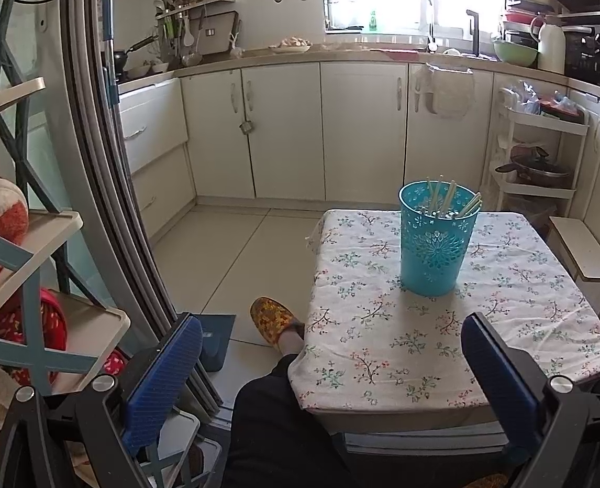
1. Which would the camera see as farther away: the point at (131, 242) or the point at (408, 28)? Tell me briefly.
The point at (408, 28), it's more distant.
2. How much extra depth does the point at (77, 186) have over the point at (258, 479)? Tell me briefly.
Depth difference is 0.1 meters.
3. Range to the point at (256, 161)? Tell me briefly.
Looks like 1.5 meters.
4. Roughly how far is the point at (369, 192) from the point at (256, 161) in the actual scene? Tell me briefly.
Roughly 0.6 meters.
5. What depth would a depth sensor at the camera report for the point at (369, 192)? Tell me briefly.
1.5 meters, roughly.
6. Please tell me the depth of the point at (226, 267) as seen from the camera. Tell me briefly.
Maybe 1.3 meters.
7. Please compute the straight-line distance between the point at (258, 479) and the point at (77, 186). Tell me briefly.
My estimate is 0.4 meters.
